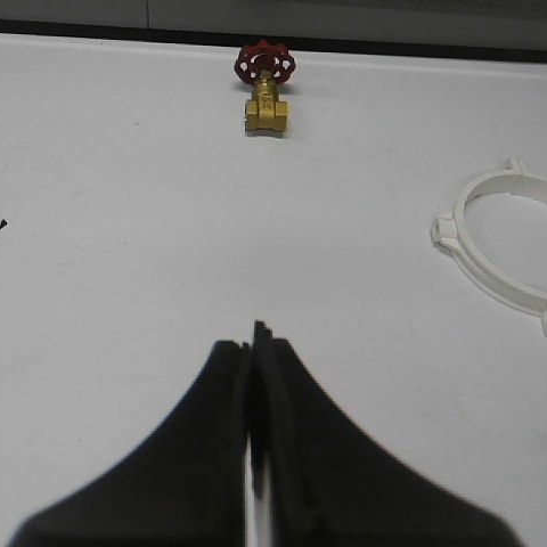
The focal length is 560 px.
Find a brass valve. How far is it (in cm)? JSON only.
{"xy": [264, 65], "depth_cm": 48.1}
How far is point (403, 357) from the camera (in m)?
0.353
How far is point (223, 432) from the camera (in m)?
0.082
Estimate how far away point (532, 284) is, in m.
0.394
